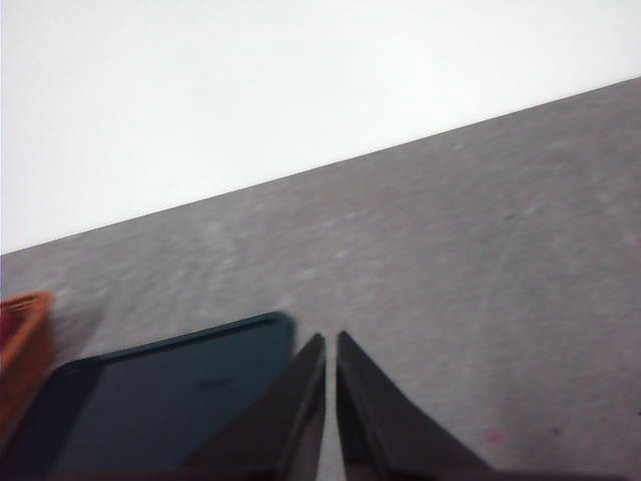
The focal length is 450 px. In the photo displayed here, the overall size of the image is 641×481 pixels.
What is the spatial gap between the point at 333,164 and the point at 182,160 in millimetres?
250

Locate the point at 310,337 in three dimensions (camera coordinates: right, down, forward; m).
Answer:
(-0.016, 0.090, 0.416)

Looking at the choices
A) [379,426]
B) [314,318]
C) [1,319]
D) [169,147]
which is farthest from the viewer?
[169,147]

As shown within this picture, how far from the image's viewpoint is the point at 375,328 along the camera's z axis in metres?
0.402

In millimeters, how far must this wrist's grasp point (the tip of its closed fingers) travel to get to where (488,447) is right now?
216

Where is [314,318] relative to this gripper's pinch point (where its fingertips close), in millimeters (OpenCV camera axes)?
(-14, 47, 313)

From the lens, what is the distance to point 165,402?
0.395 meters

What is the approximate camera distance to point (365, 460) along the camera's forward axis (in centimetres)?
8.0

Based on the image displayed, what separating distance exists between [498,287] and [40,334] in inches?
18.28

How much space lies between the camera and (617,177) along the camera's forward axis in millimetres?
488

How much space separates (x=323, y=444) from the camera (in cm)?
32.2

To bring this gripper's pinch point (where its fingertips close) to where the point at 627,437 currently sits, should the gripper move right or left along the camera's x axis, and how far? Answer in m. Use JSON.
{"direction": "right", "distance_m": 0.175}

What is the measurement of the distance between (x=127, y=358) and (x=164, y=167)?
1.276 ft

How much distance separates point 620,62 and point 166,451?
30.41 inches

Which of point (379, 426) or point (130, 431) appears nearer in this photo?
point (379, 426)

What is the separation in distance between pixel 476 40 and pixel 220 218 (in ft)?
1.507

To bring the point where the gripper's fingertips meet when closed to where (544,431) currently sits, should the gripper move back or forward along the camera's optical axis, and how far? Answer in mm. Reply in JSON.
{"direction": "forward", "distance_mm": 161}

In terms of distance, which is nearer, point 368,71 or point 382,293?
point 382,293

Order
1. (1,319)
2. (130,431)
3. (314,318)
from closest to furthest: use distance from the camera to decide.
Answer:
(130,431)
(314,318)
(1,319)

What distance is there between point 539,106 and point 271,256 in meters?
0.479

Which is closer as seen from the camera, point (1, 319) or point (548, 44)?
point (1, 319)

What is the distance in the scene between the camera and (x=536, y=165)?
1.827 ft

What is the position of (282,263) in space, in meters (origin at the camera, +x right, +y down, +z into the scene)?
(-0.054, 0.028, 0.536)

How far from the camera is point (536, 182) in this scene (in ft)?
1.726

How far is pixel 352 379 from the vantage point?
3.72 inches

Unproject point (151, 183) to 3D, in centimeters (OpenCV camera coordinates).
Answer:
(-30.2, -9.5, 77.4)

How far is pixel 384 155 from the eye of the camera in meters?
0.719
